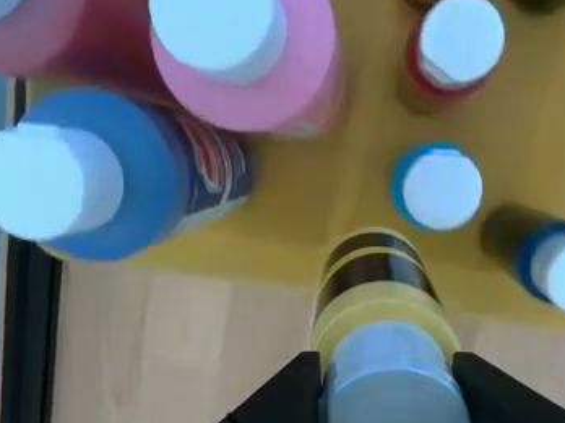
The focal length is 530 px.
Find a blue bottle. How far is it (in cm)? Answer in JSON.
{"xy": [111, 172], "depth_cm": 14.0}
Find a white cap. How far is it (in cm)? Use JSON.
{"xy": [49, 174], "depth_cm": 12.6}
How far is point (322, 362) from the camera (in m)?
0.106
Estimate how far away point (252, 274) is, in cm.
29.6
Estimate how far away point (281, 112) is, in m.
0.143
